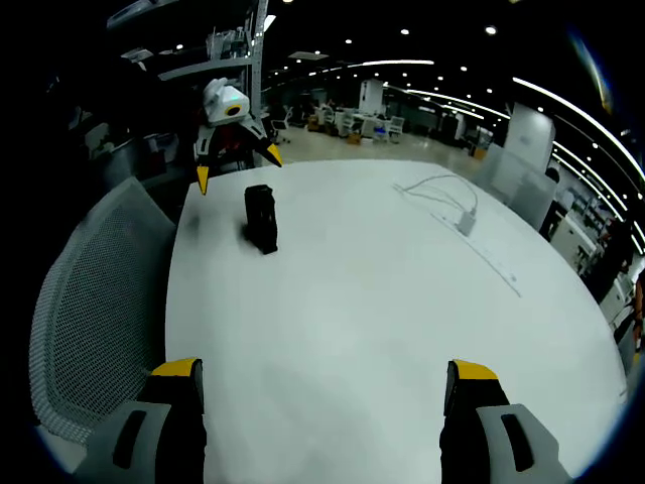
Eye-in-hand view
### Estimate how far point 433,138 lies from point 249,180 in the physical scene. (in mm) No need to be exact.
5623 millimetres

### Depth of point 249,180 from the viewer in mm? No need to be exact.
556 millimetres

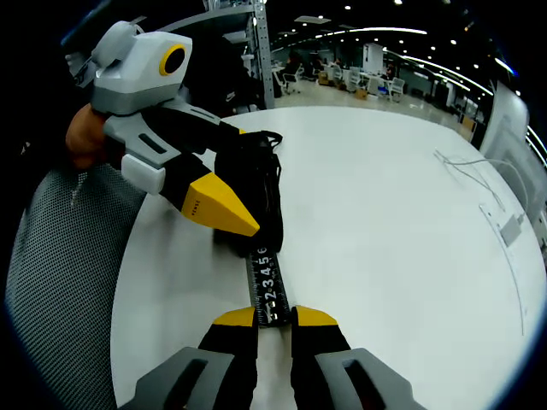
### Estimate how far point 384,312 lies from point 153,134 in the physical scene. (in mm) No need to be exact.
221 millimetres

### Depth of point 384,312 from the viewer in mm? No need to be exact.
111 millimetres

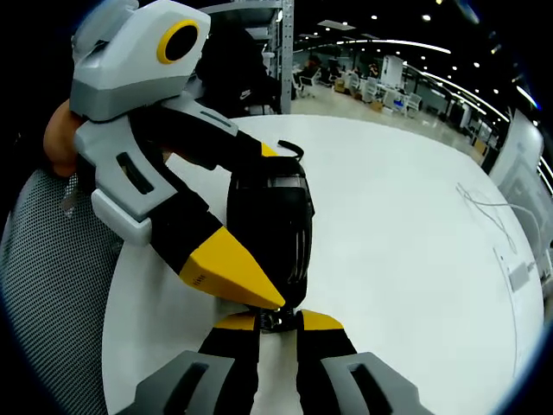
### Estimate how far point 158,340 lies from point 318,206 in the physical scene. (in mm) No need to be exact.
201 millimetres

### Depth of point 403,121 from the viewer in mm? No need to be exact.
2706 millimetres

